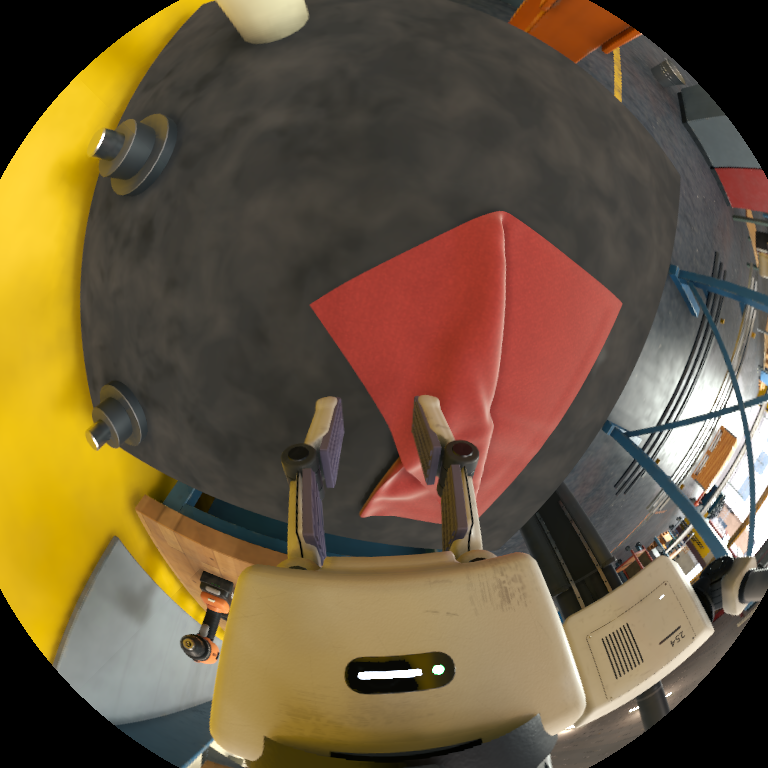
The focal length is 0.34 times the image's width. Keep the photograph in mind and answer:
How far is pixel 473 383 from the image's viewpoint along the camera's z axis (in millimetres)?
173

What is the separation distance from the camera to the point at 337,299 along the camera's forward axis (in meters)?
0.17

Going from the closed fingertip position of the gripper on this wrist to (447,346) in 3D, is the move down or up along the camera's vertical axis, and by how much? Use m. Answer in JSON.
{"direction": "up", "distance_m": 0.049}

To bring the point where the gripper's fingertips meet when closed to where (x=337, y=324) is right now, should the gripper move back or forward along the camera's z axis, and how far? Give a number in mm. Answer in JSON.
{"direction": "forward", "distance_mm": 39}

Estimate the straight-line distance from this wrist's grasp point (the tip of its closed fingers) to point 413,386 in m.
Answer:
0.07

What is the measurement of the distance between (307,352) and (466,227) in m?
0.14

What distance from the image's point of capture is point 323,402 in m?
0.13

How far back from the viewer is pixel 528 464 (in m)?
0.24

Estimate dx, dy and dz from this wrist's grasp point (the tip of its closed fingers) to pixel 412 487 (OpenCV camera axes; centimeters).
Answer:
(3.0, 7.4, 9.9)

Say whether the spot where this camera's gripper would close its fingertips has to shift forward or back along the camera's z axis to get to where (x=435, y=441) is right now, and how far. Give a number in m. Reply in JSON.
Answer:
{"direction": "back", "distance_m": 0.027}

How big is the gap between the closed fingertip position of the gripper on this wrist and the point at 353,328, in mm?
76

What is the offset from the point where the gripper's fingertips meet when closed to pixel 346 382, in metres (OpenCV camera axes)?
(-0.025, -0.025, 0.059)

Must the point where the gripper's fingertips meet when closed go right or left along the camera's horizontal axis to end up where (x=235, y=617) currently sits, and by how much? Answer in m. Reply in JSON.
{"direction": "left", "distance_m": 0.027}

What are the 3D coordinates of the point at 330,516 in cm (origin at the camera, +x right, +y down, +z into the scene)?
(-5.9, 14.6, 26.0)

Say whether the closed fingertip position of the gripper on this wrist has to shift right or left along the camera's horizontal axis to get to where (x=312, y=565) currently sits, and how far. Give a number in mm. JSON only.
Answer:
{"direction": "left", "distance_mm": 16}

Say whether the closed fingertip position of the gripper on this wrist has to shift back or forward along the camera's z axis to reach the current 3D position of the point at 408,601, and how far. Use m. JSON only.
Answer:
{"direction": "back", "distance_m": 0.095}

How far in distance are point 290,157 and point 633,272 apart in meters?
0.31

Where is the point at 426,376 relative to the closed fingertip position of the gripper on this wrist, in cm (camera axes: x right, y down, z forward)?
(3.3, -2.9, 5.2)

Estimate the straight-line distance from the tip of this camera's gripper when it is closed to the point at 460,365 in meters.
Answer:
0.07

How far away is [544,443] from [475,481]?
0.08m
